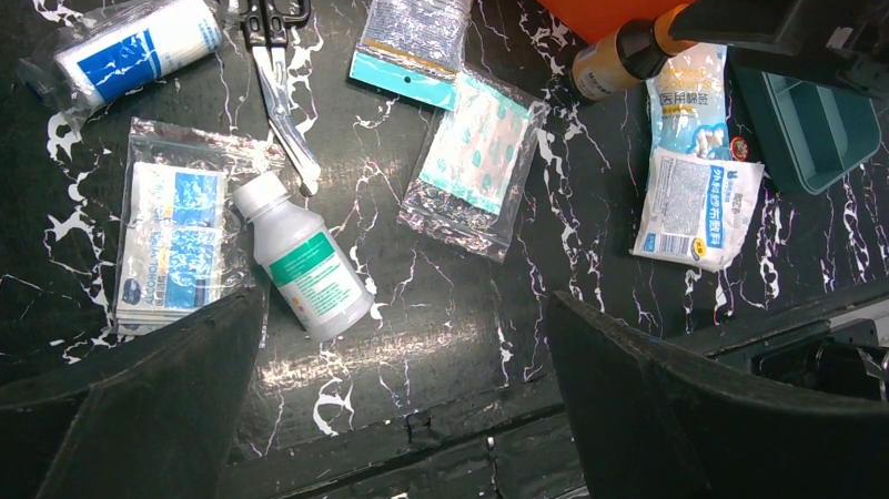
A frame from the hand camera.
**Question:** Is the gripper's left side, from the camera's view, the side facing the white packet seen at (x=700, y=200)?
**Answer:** no

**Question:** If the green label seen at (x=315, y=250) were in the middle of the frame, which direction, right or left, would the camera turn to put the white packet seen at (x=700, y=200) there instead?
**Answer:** right

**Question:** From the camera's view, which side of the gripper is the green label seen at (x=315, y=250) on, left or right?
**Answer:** left

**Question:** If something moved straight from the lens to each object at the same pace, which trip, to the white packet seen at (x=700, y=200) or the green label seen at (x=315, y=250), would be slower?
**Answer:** the white packet

